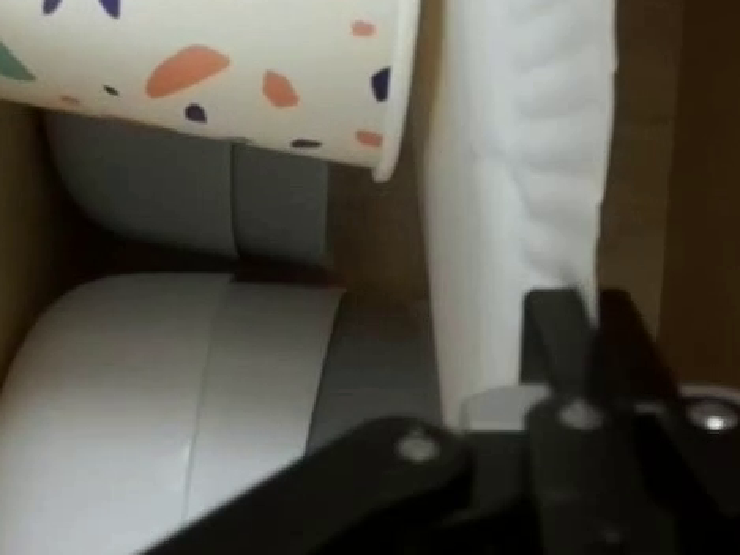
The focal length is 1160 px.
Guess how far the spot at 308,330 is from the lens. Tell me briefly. I'd estimate 38.0 centimeters.
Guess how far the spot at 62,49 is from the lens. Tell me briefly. I'd estimate 22.5 centimeters.
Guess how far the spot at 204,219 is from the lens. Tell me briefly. I'd estimate 38.7 centimeters.
